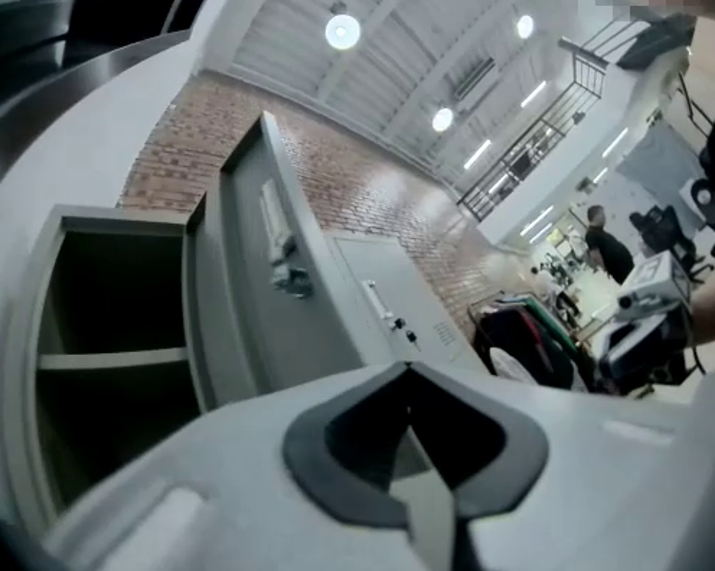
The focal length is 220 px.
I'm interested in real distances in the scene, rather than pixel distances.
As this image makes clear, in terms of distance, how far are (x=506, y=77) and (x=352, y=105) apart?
3.798m

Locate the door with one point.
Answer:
(268,250)

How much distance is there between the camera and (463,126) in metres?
4.121

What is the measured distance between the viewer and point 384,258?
2.075ft

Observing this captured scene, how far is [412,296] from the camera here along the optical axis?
0.593 meters

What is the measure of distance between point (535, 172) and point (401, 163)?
2634 millimetres

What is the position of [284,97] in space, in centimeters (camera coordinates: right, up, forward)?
(-120.6, 274.1, 253.4)

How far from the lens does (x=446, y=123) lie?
10.563ft

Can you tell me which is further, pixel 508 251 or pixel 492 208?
pixel 508 251

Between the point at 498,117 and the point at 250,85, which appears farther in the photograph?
the point at 498,117

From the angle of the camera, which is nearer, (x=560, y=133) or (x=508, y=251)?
(x=560, y=133)

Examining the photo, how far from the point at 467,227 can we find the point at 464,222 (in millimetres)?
119

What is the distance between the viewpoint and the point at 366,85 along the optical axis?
9.857 ft

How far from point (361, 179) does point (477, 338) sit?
1.804 m

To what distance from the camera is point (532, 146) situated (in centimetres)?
301.3

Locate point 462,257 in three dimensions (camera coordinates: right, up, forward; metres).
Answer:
(1.214, 0.314, 2.325)

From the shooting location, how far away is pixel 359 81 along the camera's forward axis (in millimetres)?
2900

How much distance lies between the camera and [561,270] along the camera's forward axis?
15.025 ft
